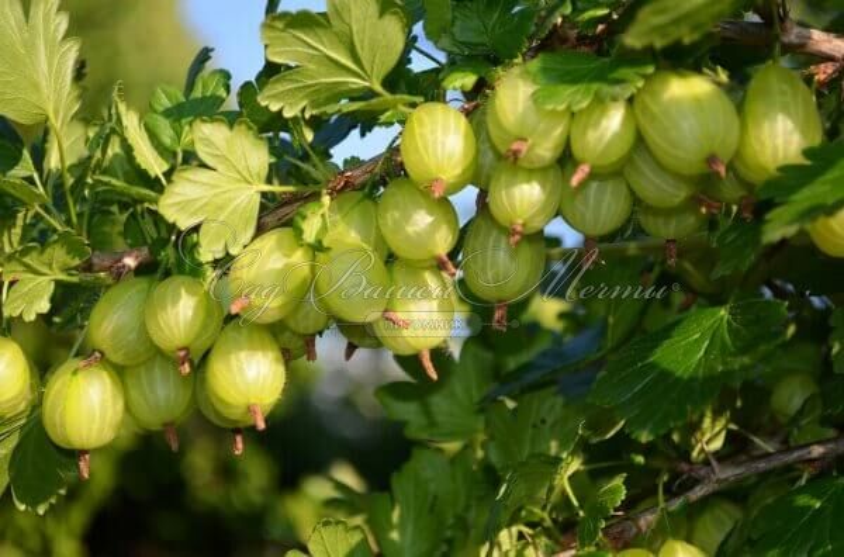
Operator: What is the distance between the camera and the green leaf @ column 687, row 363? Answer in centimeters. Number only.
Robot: 38.4
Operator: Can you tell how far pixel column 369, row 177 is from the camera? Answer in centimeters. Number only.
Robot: 39.4
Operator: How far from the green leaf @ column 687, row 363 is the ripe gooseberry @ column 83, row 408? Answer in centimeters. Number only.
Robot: 14.2
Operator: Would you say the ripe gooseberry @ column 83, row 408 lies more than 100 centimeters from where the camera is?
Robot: no
